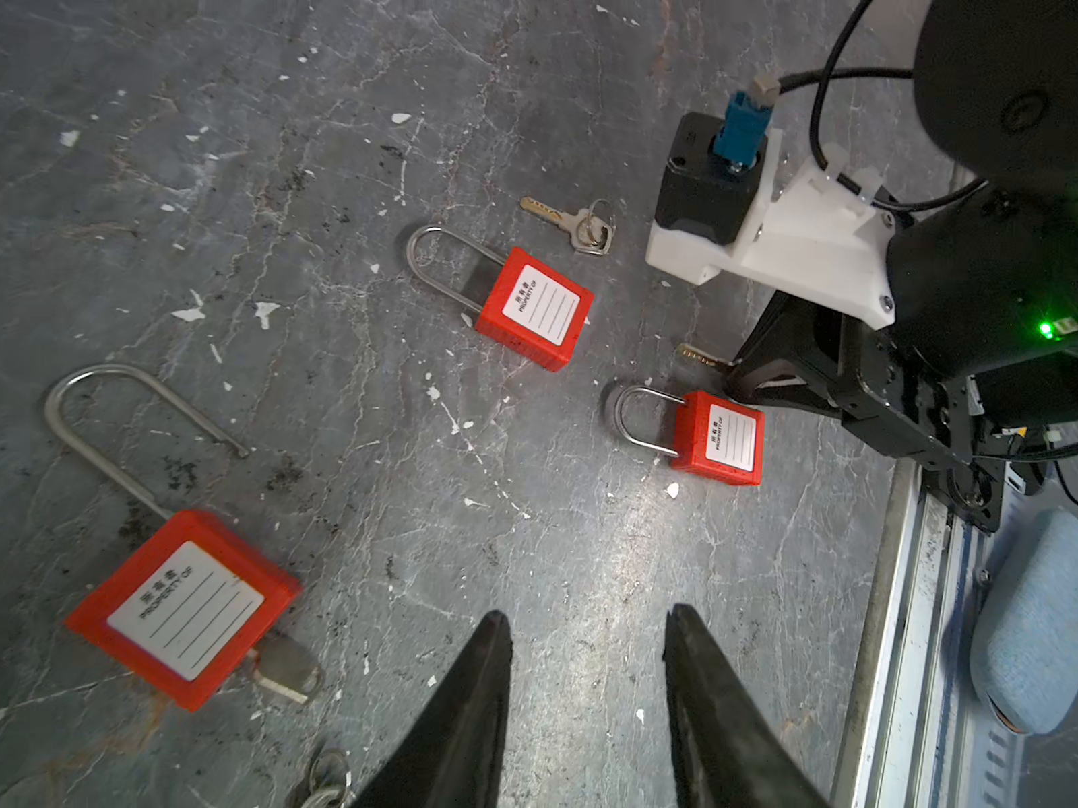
Question: Guess the length of the red padlock at (x=533, y=312). I need it in cm. Roughly is fine. Number only.
Answer: 9

Question: Can the hand, opened 3 cm, get around the red padlock at (x=533, y=312)?
Answer: nope

Question: Which one is closer to the lens, the red padlock at (x=533, y=312) or the silver key at (x=587, y=228), in this image?
Answer: red padlock

